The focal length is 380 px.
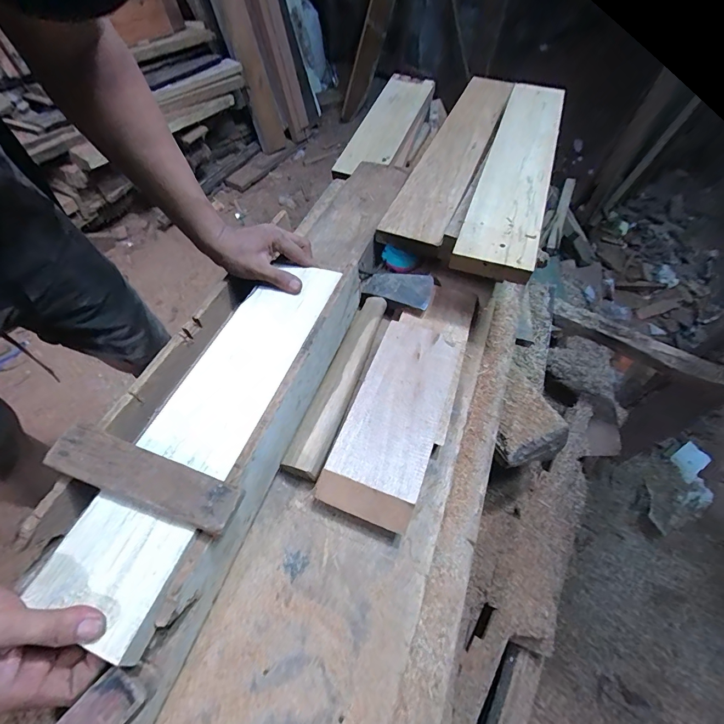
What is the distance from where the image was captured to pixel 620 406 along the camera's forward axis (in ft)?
3.724

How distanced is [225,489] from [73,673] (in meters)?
0.166

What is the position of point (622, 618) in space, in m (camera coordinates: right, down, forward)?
(0.768, 0.757, 1.133)

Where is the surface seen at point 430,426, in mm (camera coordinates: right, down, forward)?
(81, 77, 454)

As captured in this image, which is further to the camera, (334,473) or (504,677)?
(504,677)

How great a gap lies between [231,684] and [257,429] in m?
0.228

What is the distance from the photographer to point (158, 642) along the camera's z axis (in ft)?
1.046

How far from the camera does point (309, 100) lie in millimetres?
2133

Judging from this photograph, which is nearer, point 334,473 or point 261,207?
point 334,473

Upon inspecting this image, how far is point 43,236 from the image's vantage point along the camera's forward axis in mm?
489

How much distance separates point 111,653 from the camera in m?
0.282

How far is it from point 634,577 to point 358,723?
1.257m

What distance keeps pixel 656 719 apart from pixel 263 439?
1376 millimetres

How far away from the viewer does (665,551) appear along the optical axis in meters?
1.245

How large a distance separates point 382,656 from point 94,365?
125.7 cm

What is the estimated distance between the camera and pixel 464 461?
504mm

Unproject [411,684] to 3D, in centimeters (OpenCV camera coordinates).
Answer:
(4.7, 30.5, 36.3)

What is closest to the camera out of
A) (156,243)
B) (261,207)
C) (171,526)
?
(171,526)

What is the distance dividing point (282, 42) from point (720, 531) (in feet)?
8.709

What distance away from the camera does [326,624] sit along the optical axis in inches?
14.92

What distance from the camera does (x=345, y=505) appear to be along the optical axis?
41.3 centimetres

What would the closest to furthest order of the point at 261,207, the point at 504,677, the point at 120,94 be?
1. the point at 120,94
2. the point at 504,677
3. the point at 261,207

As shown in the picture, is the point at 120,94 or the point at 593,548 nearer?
the point at 120,94
